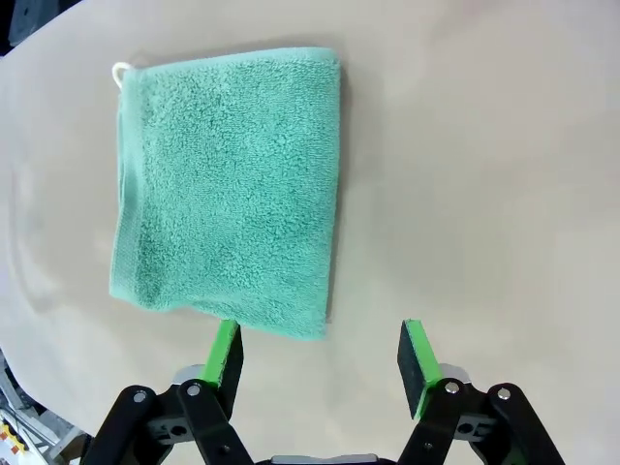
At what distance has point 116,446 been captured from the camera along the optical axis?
77mm

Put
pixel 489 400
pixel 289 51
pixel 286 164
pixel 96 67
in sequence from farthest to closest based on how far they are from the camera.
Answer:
1. pixel 96 67
2. pixel 286 164
3. pixel 289 51
4. pixel 489 400

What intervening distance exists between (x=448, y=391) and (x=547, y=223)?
148 mm

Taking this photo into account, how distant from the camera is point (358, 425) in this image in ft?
0.91

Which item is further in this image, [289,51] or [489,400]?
[289,51]

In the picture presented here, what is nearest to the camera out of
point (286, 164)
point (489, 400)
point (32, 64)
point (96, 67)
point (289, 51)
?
point (489, 400)

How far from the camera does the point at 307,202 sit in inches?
8.23

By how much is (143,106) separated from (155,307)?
0.489 feet

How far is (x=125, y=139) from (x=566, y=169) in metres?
0.30

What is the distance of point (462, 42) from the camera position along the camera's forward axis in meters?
0.17

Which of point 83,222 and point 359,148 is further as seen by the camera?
point 83,222

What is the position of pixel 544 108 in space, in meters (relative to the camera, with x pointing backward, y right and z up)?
(-0.167, 0.139, 0.078)

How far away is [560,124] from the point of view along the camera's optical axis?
166 millimetres

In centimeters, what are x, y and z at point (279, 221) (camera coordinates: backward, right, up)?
(-21.7, -2.0, 1.2)

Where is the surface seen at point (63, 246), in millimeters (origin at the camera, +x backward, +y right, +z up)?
(-317, -271, -7)

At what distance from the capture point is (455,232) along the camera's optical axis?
206 mm

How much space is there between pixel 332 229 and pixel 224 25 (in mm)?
159

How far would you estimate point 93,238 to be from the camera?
296 millimetres

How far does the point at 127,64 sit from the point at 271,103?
0.460ft

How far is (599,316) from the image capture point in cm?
19.0

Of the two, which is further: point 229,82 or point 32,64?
point 32,64

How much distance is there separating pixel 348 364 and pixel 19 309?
1.679 ft

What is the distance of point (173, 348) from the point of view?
1.012 ft
